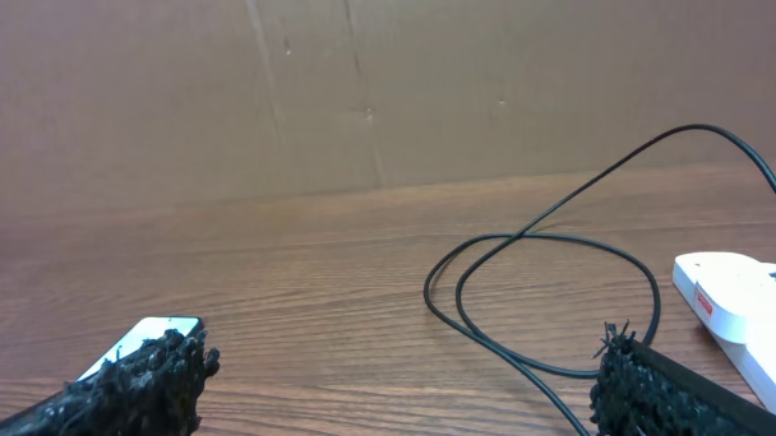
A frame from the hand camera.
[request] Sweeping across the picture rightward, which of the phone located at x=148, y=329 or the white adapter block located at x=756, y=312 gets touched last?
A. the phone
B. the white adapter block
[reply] B.
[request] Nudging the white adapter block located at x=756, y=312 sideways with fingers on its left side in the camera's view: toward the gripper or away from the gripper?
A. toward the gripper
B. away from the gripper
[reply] B.
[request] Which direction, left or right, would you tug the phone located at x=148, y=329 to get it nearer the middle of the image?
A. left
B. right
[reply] B.
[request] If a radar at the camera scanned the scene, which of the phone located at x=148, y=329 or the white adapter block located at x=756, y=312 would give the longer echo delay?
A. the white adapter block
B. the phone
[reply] B.
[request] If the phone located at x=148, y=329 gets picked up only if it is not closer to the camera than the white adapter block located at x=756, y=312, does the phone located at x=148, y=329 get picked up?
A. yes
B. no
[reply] A.
